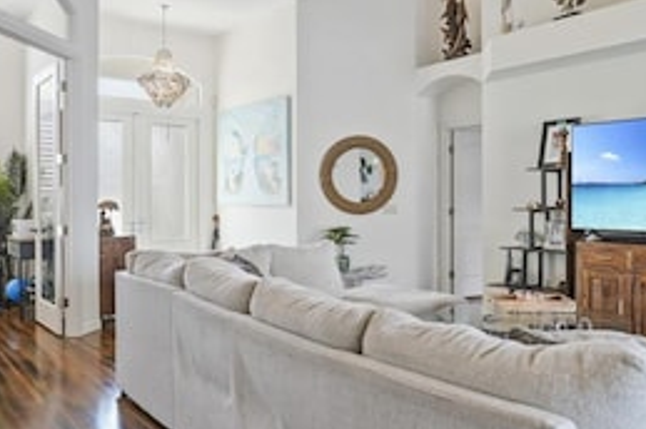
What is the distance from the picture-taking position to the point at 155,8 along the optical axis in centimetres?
772

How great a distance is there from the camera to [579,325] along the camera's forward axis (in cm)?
370

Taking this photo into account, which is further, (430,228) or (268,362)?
(430,228)

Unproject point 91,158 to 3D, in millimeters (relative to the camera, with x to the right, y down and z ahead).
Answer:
(-1934, -477, 5339)

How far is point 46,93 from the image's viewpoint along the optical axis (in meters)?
5.99

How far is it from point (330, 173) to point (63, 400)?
414 cm

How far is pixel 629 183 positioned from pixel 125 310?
3.63 meters

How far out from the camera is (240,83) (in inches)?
329

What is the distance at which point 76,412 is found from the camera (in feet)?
11.6

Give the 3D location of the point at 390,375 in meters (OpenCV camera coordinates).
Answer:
(0.18, 0.42, 1.61)

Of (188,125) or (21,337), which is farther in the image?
(188,125)

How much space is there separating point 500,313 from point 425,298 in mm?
519

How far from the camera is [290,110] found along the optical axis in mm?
7393

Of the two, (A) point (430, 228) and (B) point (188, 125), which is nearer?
(A) point (430, 228)

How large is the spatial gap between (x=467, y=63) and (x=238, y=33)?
3559 mm

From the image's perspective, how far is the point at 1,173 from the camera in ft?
24.5

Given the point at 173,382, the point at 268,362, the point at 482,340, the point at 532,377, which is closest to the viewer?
the point at 532,377

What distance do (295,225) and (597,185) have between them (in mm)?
3606

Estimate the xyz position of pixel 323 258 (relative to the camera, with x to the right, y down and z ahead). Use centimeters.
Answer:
(1, 29, 412)

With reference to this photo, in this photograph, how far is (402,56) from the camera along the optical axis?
22.4 ft

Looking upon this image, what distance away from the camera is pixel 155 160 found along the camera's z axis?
8432mm

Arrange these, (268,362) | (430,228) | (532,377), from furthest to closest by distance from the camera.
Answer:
(430,228), (268,362), (532,377)

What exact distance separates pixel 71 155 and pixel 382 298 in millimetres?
2904
